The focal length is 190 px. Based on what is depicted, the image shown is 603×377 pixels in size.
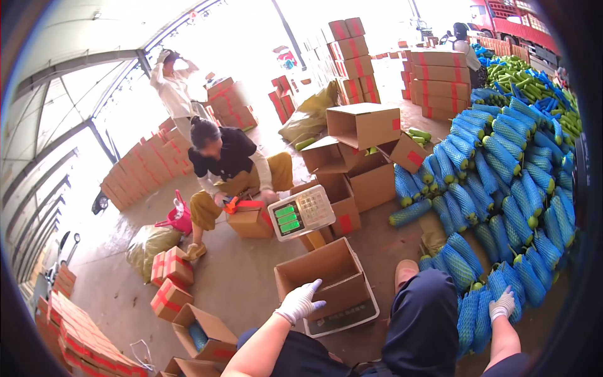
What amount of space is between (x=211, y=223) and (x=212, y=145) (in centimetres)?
60.8

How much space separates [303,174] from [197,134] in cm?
87.0

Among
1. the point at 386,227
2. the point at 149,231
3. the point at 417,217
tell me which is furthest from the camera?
the point at 149,231

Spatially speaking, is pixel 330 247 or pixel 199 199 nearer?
pixel 330 247

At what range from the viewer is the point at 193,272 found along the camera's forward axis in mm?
1085

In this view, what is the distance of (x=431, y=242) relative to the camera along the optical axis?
0.680 m

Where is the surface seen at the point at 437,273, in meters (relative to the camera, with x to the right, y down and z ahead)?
(0.295, 0.186, 0.281)

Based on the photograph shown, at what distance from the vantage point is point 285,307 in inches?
14.98

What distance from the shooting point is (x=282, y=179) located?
3.850 ft

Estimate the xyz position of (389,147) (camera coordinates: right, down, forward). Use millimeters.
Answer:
(494, -182, 901)

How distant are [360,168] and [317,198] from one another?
1.105 feet

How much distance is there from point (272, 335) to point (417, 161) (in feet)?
3.156

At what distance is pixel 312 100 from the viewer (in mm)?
1848

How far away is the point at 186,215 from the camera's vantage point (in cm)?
139.2

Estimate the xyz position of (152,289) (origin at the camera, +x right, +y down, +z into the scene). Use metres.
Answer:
(-0.993, 0.752, 0.925)

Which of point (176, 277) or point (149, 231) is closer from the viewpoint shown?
point (176, 277)

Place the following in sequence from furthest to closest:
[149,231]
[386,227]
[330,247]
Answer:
[149,231]
[386,227]
[330,247]

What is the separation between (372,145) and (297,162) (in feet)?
3.252

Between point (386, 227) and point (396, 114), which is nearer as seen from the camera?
point (396, 114)

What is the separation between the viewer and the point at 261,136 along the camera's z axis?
2561 millimetres

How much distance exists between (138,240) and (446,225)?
229.6 centimetres

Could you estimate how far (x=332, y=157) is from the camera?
3.919 ft

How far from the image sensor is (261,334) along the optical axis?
1.004 ft
